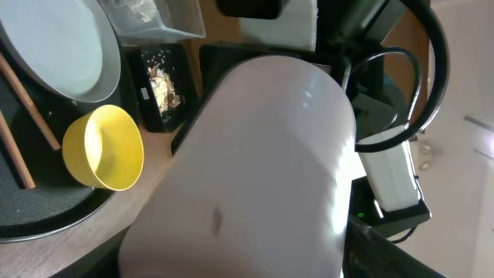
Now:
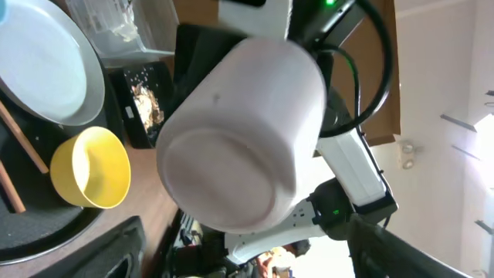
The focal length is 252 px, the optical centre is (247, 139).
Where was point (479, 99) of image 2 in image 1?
out of view
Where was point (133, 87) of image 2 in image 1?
[150, 69]
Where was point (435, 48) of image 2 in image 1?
[465, 44]
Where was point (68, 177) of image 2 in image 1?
[80, 157]
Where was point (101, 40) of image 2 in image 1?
[119, 17]
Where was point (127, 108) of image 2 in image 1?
[143, 89]
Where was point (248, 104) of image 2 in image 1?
moved
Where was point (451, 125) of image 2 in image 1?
[476, 127]
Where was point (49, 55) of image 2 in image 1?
[65, 28]
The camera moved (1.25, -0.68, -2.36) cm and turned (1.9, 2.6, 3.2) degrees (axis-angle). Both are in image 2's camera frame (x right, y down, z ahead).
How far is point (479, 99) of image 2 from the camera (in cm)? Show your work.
Match in image 1: out of view, so can't triangulate
Estimated depth ≈ 219.5 cm
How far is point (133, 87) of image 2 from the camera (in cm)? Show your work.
Match in image 1: (150, 69)
Lens distortion: small
Without the rotation = (150, 69) rotated by (-1.9, -2.6, -3.2) degrees = (134, 83)
Shift in y = 83 − 87 = -4 px, too small to triangulate
Estimated depth ≈ 58.7 cm
